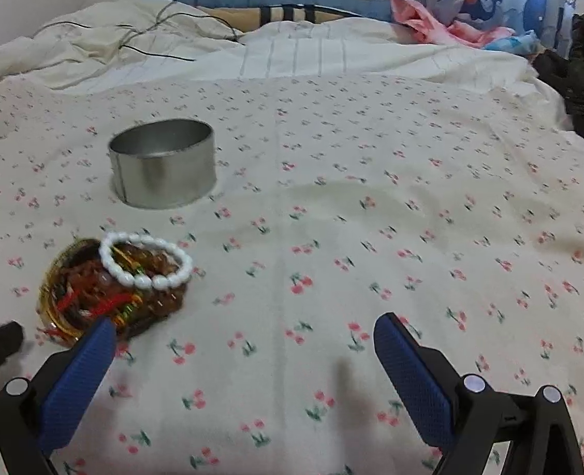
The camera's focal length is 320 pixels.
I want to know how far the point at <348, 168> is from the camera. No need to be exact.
The z-distance from the camera to the point at <348, 168> is 290 millimeters.
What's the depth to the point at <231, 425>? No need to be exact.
The range from the camera to the point at <231, 425> is 119 millimeters.
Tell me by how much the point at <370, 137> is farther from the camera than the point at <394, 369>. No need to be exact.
The depth of the point at <370, 137> exceeds that of the point at <394, 369> by 247 millimeters.
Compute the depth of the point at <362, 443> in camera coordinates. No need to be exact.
The range from the camera to the point at <362, 443> is 114 millimeters.
